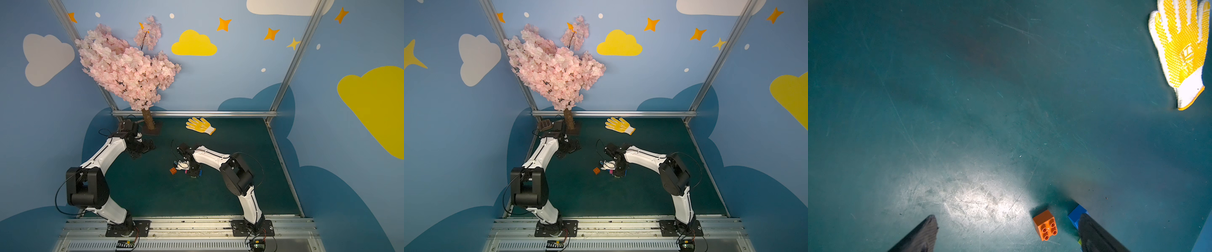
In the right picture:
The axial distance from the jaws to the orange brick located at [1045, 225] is 8.1 centimeters.
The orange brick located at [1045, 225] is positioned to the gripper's right.
